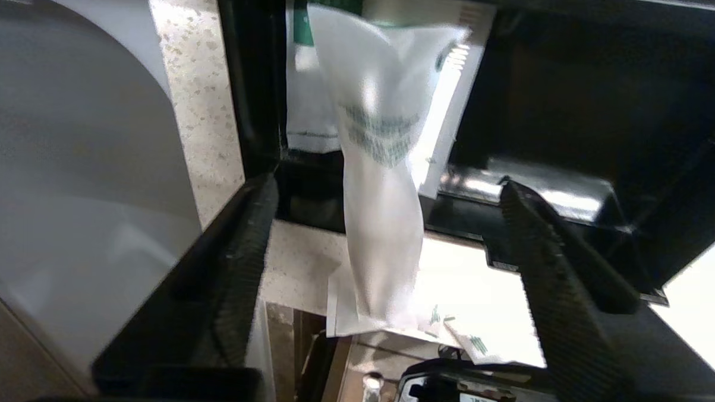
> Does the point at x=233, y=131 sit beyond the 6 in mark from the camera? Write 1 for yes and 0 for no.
1
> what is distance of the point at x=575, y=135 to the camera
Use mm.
roughly 185 mm
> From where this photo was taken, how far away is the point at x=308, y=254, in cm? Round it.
roughly 29 cm
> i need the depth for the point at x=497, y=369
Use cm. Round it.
roughly 40 cm
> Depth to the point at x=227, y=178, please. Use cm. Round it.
roughly 25 cm
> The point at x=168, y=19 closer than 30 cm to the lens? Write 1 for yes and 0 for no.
1
